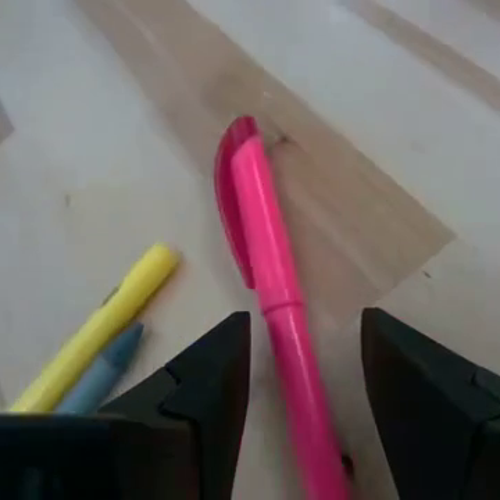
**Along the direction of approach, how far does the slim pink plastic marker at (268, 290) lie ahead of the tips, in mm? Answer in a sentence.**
That'd be 6 millimetres.

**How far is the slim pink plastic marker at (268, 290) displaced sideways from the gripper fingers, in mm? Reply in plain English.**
10 millimetres to the left to line up with the slim pink plastic marker at (268, 290).

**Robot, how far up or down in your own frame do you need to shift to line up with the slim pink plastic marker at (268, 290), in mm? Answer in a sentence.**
I'd say 8 millimetres up.

